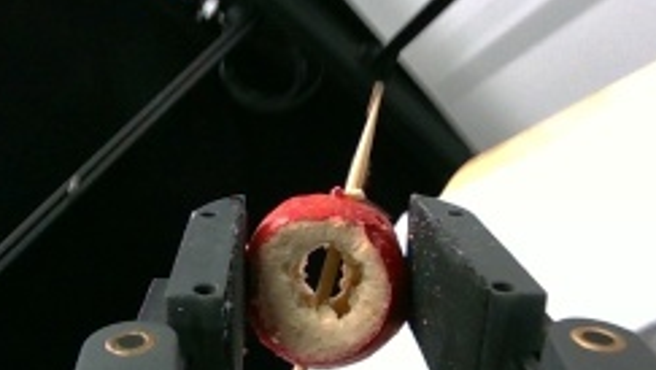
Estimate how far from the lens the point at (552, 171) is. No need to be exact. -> It's 42 centimeters away.
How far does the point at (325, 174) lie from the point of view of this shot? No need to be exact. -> Roughly 160 centimeters.
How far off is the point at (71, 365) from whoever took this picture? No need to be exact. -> 118 centimeters.
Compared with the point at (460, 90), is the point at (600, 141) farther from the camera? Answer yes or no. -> No.
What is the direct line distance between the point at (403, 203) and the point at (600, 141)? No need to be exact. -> Somewhere around 128 centimeters.
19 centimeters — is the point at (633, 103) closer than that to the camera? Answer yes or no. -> No.
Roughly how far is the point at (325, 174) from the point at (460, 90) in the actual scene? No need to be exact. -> That's roughly 50 centimeters.
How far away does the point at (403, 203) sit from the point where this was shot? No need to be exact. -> Depth: 167 centimeters.
